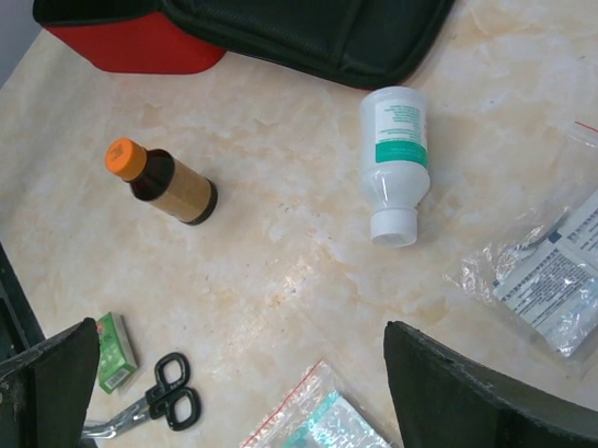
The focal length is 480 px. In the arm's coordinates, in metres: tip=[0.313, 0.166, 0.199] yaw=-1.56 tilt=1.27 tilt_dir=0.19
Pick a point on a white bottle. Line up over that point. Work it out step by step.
White bottle: at (393, 108)
Where the gripper would land: (387, 387)
Offset right in the image ≈ 0.033 m
Offset up in the image ≈ 0.168 m
Image right, in the arm's axes = (cos(yaw), sin(yaw)) = (cos(-1.56), sin(-1.56)) = (0.011, -1.000)
Image up, in the arm's axes = (-sin(yaw), cos(yaw)) = (1.000, 0.011)
Move = offset right × image right + offset up × image up = 0.033 × (0.011, -1.000) + 0.168 × (1.000, 0.011) = (0.168, -0.031) m
Goal = tip + move = (0.313, 0.166) + (0.168, -0.031) = (0.481, 0.135) m
Distance to move = √(0.168² + (-0.031)²) = 0.171 m
Lined up to begin with (within 0.02 m)? 0.171 ≥ 0.02, so no
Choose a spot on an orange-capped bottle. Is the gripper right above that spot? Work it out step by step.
Orange-capped bottle: at (167, 185)
Where the gripper would land: (387, 387)
Offset right in the image ≈ -0.140 m
Offset up in the image ≈ 0.154 m
Image right, in the arm's axes = (cos(yaw), sin(yaw)) = (cos(-1.56), sin(-1.56)) = (0.011, -1.000)
Image up, in the arm's axes = (-sin(yaw), cos(yaw)) = (1.000, 0.011)
Move = offset right × image right + offset up × image up = -0.140 × (0.011, -1.000) + 0.154 × (1.000, 0.011) = (0.152, 0.142) m
Goal = tip + move = (0.313, 0.166) + (0.152, 0.142) = (0.465, 0.308) m
Distance to move = √(0.152² + 0.142²) = 0.208 m
Lined up (within 0.02 m)? 0.208 ≥ 0.02, so no
